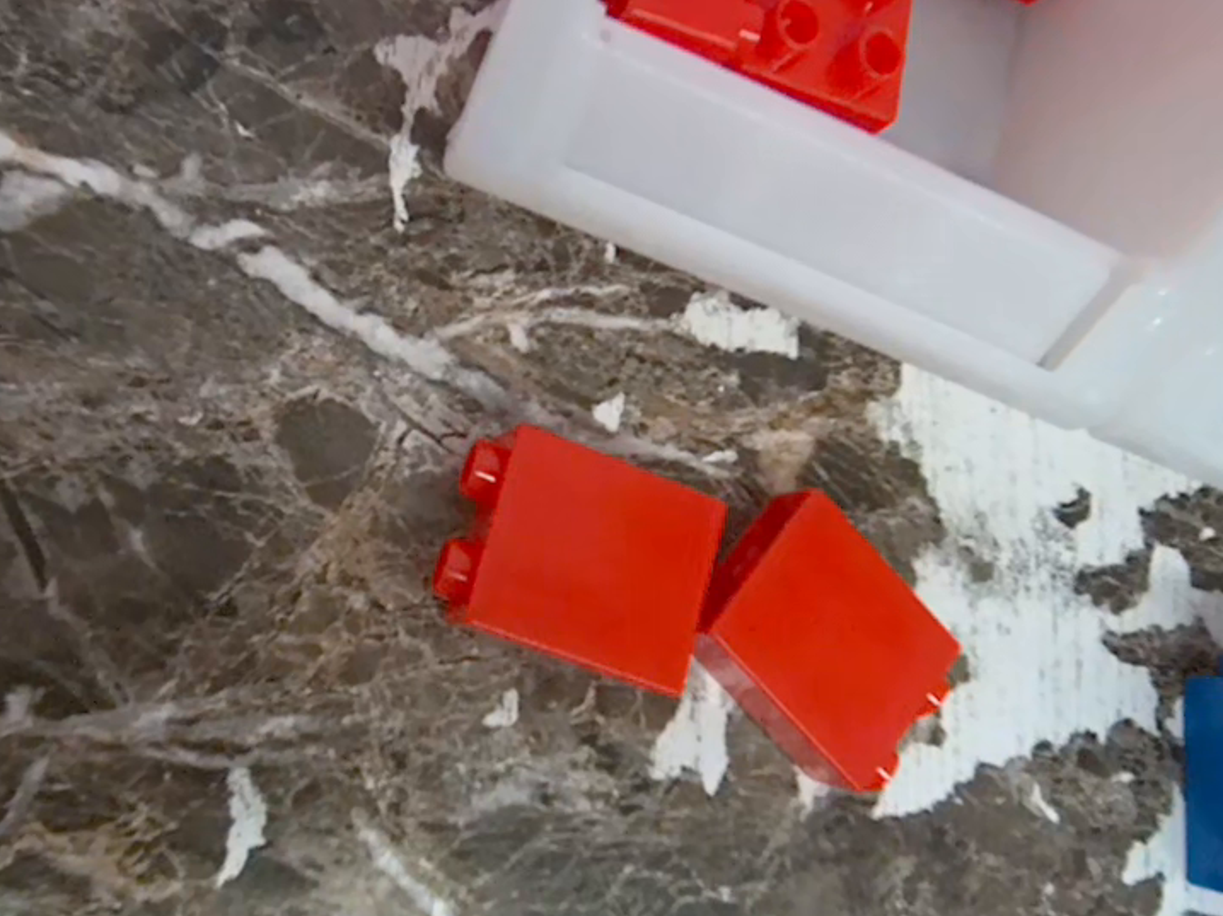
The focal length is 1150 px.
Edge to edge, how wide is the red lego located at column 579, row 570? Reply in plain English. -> Maybe 3.9 centimetres.
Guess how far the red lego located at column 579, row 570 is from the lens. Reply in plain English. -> Close to 18.5 centimetres.
